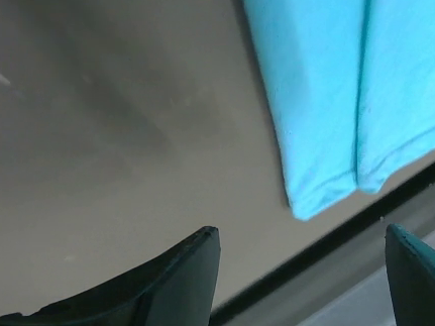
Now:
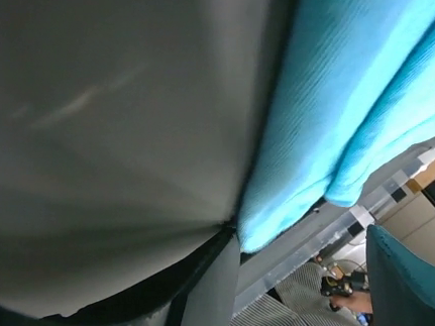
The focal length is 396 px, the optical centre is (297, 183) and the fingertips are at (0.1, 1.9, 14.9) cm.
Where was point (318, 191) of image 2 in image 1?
[349, 182]
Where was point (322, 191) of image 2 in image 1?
[354, 183]
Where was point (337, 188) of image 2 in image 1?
[360, 177]
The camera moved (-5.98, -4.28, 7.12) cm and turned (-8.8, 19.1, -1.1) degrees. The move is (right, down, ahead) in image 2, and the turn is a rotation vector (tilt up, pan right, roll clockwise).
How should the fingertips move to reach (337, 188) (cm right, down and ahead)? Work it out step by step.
In image 1: (360, 177)
Lens distortion: small
Without the rotation = (360, 177) rotated by (8.8, -19.1, 1.1) degrees = (227, 115)
Shift in x = 227 - 337 = -110 px
Pixels from centre = 227 - 297 = -70 px
Depth = (focal length * move right - pixels from centre * move ahead) / shift = (396 * (-5.98) - (-70) * 7.12) / (-110) = (-2368.08 - (-498.4)) / (-110) = -1869.68 / (-110) = 17.0 cm
Right of the camera = (x - centre x) * depth / focal length = (337 - 297) * 17.0 / 396 = 1.7 cm
Down from the camera = (y - centre y) * depth / focal length = (188 - 183) * 17.0 / 396 = 0.2 cm
Offset = (right, down, depth) - fingertips = (1.7, 0.2, 17.0) - (0.1, 1.9, 14.9) = (1.6, -1.7, 2.1) cm
Would closing now pinch that exact spot? no
